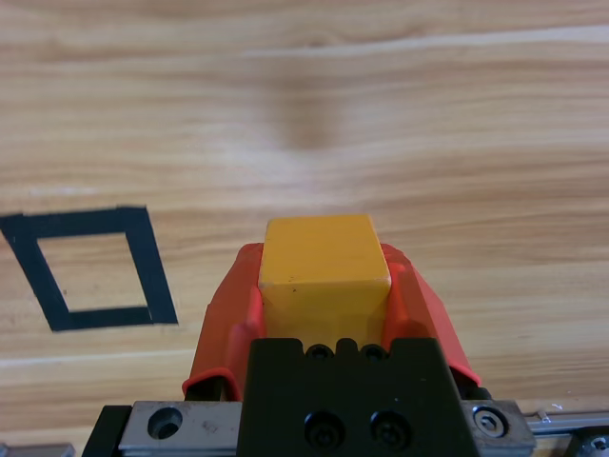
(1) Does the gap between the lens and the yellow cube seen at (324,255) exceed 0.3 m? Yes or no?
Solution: no
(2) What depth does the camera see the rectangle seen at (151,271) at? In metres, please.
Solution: around 0.269 m
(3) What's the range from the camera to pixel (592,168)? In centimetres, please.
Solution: around 24.0 cm
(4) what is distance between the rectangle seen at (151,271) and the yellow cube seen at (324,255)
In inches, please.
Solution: around 7.4 in
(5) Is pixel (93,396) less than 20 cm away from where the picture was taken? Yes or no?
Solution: no
